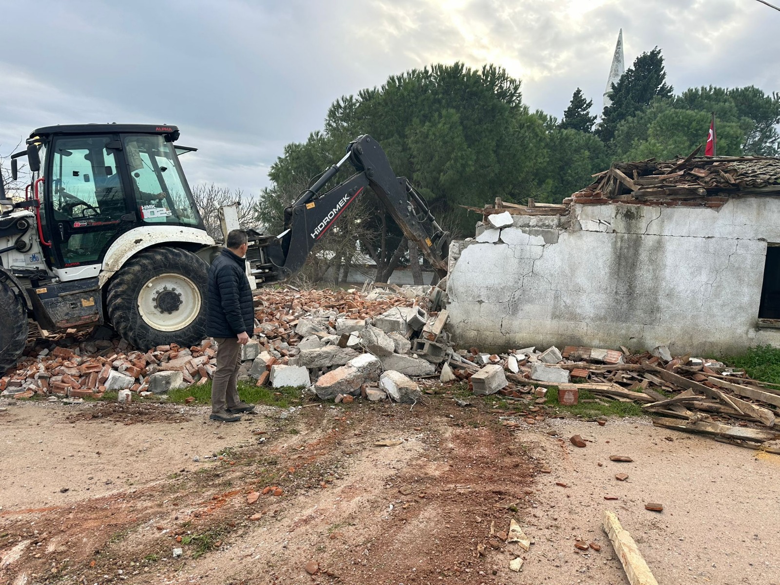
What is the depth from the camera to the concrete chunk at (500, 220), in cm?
728.5
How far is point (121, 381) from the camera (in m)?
5.992
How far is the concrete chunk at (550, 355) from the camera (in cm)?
694.9
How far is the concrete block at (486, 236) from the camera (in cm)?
737.5
